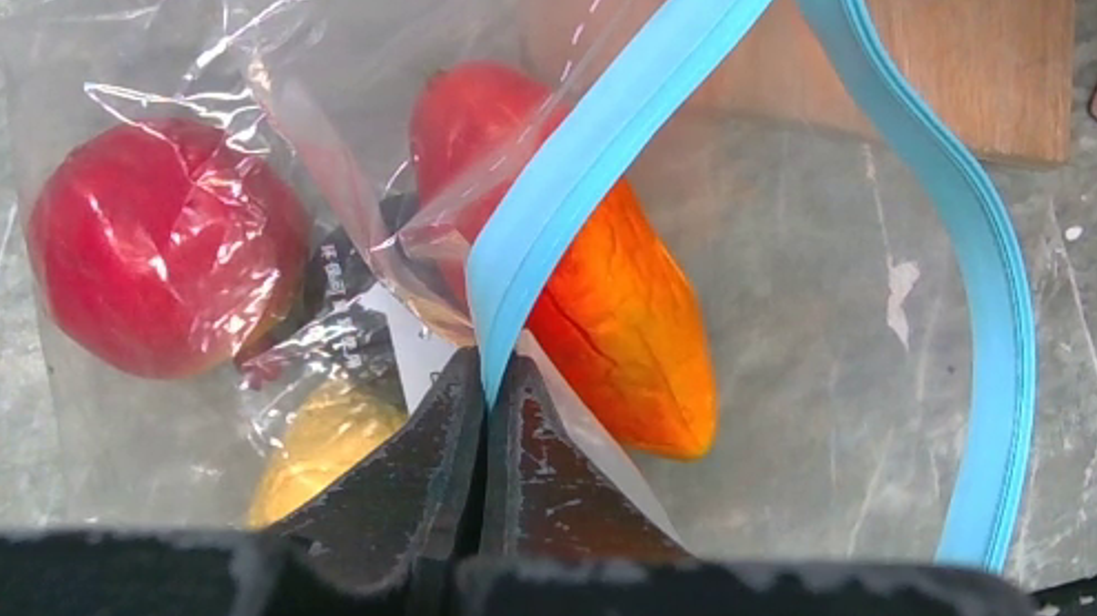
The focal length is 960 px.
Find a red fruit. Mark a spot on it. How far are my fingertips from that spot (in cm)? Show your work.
Where the fingertips would meet: at (501, 373), depth ≈ 14.9 cm
Red fruit: at (167, 220), depth ≈ 25.0 cm
Forward = object depth - fingertip depth = 25.0 - 14.9 = 10.1 cm
Right of the fingertips ≈ -9.2 cm
Down from the fingertips ≈ -2.8 cm
Distance = √(forward² + right² + down²) = √(10.1² + (-9.2)² + (-2.8)²) = 13.9 cm
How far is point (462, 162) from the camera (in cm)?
22.6
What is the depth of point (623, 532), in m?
0.079
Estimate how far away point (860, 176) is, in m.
0.367
